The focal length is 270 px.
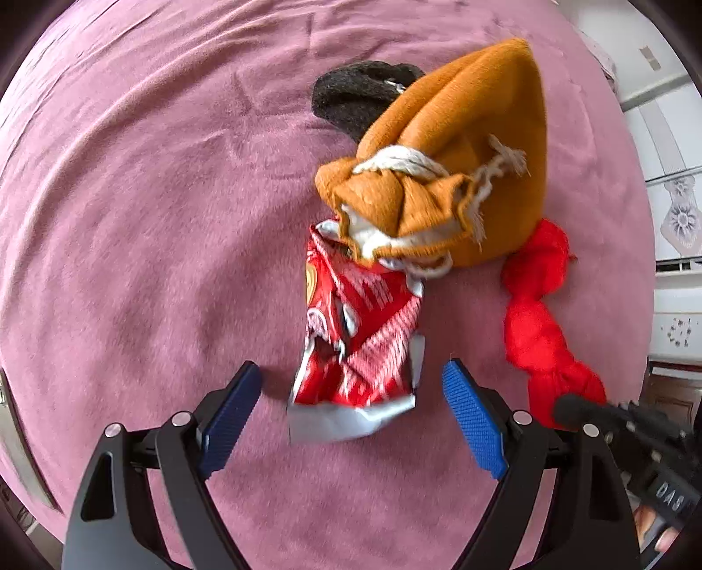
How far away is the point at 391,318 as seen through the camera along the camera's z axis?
0.436 ft

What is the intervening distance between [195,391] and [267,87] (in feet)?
0.680

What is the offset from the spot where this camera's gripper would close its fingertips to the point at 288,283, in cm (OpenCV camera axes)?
(-3.4, -4.0, 1.4)

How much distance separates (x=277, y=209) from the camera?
145 millimetres

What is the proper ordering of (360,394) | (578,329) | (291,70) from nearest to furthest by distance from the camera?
(360,394)
(291,70)
(578,329)

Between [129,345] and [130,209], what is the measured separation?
8.6 centimetres

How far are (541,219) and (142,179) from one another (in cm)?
27.9

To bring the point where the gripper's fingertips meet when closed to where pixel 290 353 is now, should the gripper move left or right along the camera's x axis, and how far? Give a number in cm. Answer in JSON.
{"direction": "left", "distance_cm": 3.3}

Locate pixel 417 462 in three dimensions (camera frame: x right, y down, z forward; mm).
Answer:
(45, 117, 155)

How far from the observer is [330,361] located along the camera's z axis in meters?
0.128

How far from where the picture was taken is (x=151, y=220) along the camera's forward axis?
0.416 feet

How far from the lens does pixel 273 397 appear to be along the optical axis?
0.458 ft

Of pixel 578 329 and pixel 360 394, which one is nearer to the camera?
pixel 360 394

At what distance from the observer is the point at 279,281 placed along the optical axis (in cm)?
14.3

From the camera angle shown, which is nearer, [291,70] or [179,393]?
[179,393]

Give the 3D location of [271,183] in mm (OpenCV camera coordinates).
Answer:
(-47, -64, 145)

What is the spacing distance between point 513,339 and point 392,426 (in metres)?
0.099

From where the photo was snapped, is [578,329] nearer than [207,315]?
No

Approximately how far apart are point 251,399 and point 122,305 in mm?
104

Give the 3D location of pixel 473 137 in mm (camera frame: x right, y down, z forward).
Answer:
(59, -77, 107)

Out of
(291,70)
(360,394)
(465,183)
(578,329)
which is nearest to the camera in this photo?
(465,183)

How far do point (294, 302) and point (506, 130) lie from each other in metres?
0.151

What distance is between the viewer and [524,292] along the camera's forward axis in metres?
0.162

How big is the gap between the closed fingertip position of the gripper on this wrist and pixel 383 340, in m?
0.019

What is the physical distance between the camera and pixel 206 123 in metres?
0.136

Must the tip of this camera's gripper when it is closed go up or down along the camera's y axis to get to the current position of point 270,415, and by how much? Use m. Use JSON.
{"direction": "down", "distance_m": 0.035}

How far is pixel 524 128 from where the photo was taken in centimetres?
10.7
